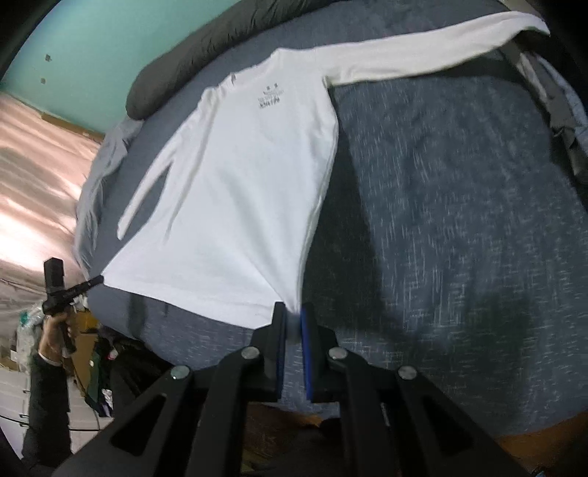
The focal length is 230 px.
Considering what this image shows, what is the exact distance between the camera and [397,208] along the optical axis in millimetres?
231

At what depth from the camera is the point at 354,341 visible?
22.1 cm

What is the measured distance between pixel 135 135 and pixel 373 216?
1.560 m

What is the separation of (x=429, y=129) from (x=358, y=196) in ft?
0.478

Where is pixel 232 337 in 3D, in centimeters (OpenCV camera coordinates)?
(-8.4, 12.6, 30.1)

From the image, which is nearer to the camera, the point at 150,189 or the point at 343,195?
the point at 343,195

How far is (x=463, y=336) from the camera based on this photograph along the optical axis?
16.0 centimetres

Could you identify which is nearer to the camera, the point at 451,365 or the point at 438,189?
the point at 451,365

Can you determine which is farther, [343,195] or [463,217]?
[343,195]

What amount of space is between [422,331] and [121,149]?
1676 mm

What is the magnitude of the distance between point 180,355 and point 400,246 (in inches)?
15.75

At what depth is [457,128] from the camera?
0.204m

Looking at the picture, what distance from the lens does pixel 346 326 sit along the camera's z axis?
9.05 inches

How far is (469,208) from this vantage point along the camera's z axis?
18.4 centimetres

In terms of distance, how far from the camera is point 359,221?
25.3 centimetres

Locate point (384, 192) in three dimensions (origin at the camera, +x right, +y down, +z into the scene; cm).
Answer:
(11.2, -6.9, 24.5)

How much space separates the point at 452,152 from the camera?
20.4 centimetres
